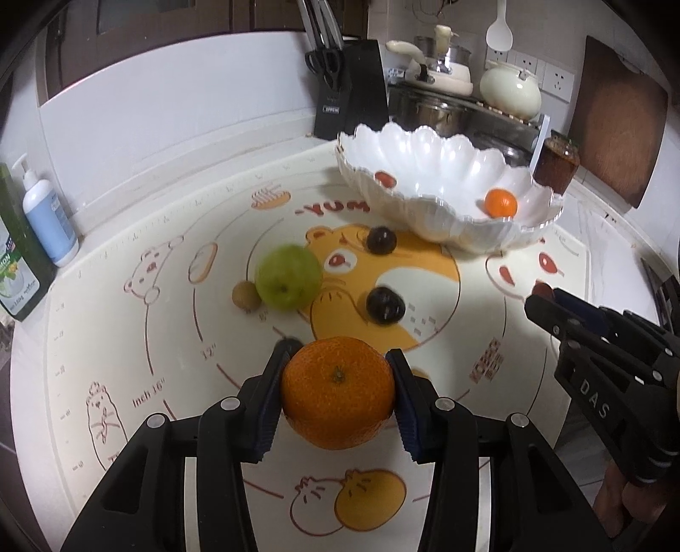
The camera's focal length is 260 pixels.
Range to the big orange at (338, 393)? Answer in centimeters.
Somewhere near 8.4 centimeters.

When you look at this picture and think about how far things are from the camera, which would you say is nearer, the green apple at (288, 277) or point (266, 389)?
Closer: point (266, 389)

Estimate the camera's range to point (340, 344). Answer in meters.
About 0.099 meters.

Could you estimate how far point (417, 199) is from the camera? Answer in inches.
Around 7.3 inches.

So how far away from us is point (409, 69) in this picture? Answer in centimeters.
Maybe 46.2 centimeters.

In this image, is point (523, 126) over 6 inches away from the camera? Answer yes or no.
yes

